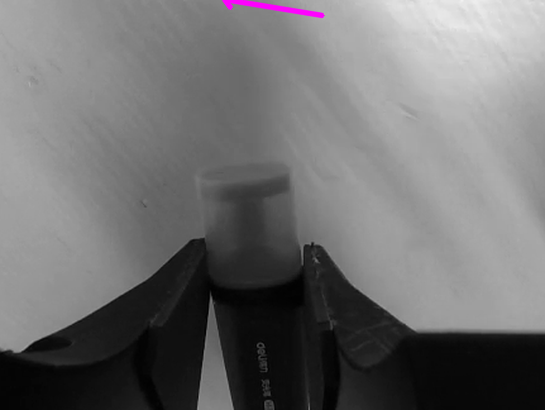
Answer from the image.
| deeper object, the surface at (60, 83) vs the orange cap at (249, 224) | the surface at (60, 83) |
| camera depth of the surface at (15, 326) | 21 centimetres |
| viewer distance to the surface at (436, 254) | 18 centimetres |
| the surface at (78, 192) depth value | 18 centimetres |
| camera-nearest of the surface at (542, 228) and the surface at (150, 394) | the surface at (150, 394) |
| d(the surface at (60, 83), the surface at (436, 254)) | 14 centimetres |
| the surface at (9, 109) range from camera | 17 centimetres |
